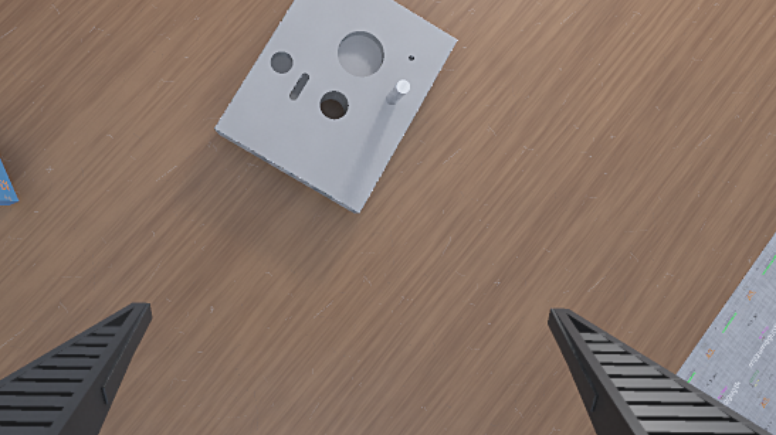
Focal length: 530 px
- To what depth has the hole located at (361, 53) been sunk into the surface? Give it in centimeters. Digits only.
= 0.9
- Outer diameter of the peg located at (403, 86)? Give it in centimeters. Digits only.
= 0.9
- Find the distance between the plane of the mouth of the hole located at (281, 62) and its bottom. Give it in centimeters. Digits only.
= 1.0
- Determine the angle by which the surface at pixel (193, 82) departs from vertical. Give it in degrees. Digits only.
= 90
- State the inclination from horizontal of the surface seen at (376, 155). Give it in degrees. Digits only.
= 0
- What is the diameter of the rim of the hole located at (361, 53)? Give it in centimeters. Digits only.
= 3.4
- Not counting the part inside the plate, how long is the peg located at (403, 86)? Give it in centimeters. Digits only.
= 3.7
